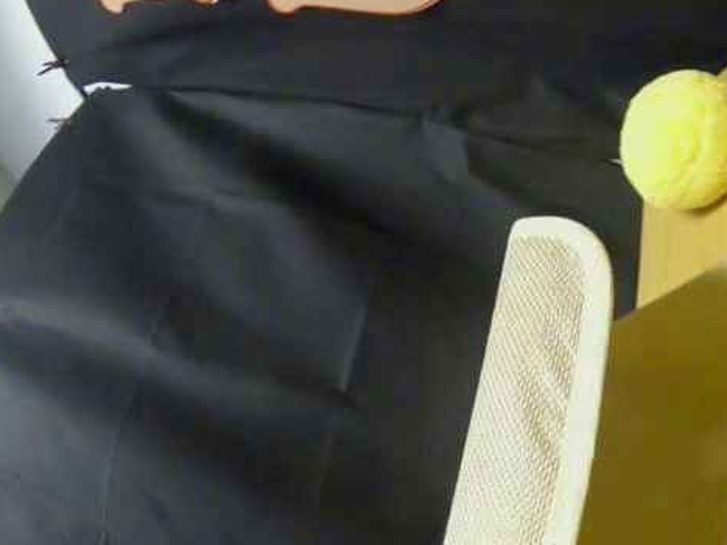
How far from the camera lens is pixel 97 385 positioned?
0.88 m

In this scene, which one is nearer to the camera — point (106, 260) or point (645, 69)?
point (645, 69)

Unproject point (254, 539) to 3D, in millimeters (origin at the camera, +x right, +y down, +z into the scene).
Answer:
(-211, 496, 744)

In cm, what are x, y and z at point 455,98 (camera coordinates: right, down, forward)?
(16.8, -42.1, 100.5)

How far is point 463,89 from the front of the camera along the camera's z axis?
3.194 feet

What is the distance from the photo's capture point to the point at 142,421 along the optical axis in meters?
0.85

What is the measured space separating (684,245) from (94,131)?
131.2 centimetres

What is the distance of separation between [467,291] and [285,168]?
47.7 cm

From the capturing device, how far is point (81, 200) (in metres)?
1.07

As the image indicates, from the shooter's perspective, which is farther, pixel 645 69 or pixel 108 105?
pixel 108 105

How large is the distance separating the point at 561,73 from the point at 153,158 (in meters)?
0.87

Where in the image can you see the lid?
(506, 471)

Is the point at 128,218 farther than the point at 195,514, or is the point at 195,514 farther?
the point at 128,218

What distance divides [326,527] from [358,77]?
989 mm

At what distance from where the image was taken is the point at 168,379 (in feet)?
2.87

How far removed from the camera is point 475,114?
39.39 inches

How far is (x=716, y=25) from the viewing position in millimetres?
557

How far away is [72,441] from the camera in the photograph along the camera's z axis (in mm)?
843
